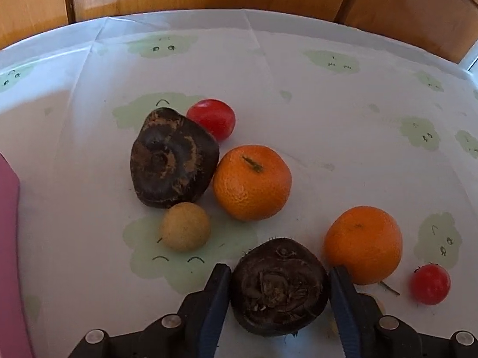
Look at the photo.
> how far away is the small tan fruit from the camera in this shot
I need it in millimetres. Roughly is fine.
116
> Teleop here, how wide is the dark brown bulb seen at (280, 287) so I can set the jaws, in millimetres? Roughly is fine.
44
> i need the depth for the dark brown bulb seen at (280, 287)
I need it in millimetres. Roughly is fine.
105
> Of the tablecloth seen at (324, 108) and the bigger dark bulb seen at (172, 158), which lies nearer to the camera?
bigger dark bulb
